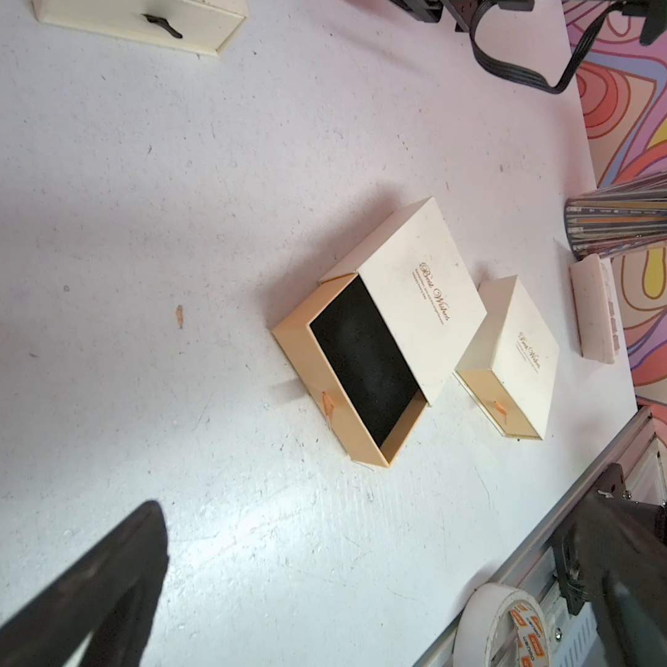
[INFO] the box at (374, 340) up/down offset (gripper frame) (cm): down: 4
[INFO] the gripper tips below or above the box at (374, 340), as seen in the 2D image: below
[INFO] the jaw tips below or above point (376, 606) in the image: above
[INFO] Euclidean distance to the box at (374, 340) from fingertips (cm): 14
